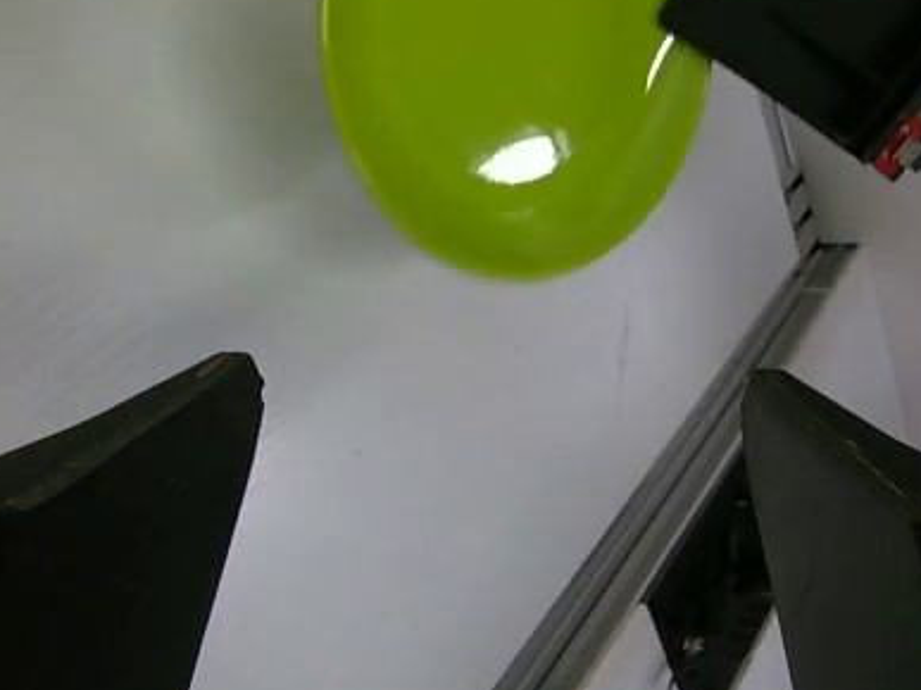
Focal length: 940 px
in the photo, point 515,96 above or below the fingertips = Above.
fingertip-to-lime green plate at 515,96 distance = 16.2 cm.
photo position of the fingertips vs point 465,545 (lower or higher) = Higher.
